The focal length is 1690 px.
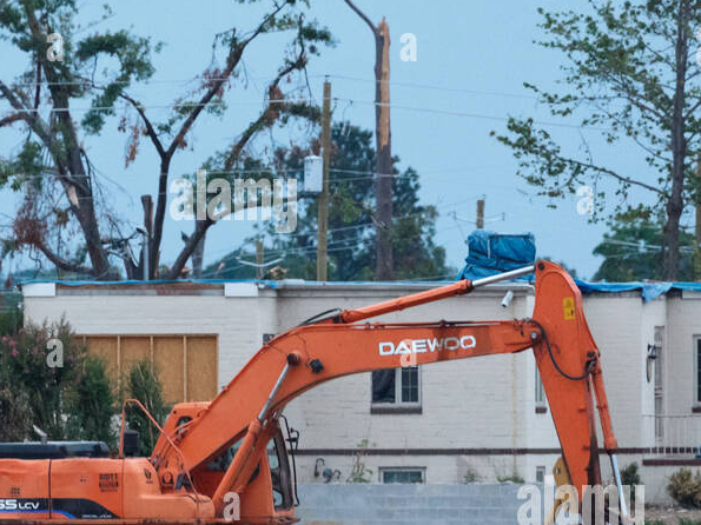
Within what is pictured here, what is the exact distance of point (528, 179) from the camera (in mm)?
46787

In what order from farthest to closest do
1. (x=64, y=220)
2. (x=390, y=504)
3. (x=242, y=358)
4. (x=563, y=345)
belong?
(x=64, y=220)
(x=242, y=358)
(x=390, y=504)
(x=563, y=345)

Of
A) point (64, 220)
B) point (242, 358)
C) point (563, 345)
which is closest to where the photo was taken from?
point (563, 345)

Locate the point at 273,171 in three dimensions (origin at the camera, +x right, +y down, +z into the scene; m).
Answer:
(-2.24, -2.67, 49.27)

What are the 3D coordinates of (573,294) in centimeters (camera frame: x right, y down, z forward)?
(221, 32, 1701)

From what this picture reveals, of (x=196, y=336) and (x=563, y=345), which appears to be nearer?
(x=563, y=345)

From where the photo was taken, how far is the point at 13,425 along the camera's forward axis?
3195cm

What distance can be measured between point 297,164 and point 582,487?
111 ft

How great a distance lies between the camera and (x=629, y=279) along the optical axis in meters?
76.1

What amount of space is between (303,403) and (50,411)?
7140 millimetres

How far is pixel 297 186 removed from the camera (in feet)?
165

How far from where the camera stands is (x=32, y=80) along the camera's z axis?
48490 millimetres

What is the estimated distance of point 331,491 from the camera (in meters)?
27.6

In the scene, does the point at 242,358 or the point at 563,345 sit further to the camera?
the point at 242,358

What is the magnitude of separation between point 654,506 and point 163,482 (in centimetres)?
2176

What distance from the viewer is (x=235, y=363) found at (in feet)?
116

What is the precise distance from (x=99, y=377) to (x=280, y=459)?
12.4 m

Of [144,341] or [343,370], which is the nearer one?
[343,370]

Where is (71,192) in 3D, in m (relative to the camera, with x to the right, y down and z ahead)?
(-7.97, -2.00, 47.81)

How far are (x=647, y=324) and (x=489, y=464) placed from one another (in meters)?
5.64

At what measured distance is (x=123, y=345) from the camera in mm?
35539

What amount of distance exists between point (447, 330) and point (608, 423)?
246cm

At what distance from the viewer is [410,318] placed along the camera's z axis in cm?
3719
